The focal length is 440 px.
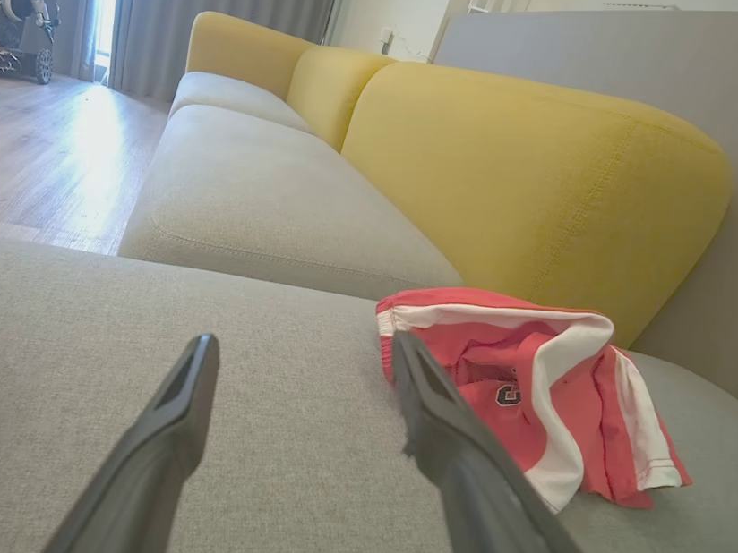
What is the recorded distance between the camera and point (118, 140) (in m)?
1.98

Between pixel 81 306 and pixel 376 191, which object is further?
pixel 376 191

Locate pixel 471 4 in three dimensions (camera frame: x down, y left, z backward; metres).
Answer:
(-1.020, -0.378, -1.769)

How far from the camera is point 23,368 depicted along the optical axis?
22.7cm

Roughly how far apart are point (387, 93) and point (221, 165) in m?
0.76

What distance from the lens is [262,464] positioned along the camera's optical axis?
0.763 feet

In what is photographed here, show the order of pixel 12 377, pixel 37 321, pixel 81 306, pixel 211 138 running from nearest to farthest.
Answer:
1. pixel 12 377
2. pixel 37 321
3. pixel 81 306
4. pixel 211 138

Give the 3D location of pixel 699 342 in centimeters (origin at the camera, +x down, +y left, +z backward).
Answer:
(11.3, -55.4, -80.4)

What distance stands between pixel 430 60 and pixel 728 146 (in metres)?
1.28

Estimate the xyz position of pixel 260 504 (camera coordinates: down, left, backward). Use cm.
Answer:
(11.7, 5.5, -21.1)

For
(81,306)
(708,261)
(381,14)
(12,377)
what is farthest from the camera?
(381,14)

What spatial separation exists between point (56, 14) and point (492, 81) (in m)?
3.06

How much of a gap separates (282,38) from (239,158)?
7.005 feet

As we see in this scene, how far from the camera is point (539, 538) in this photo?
0.06 metres

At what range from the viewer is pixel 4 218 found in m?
1.03

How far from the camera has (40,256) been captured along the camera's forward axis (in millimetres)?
351

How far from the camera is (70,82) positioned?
108.88 inches

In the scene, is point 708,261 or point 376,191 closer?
point 708,261

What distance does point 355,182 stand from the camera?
1112 mm

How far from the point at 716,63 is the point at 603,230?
45.4 cm

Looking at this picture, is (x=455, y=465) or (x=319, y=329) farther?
(x=319, y=329)

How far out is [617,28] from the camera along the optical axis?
3.610ft

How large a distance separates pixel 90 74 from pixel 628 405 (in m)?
3.82
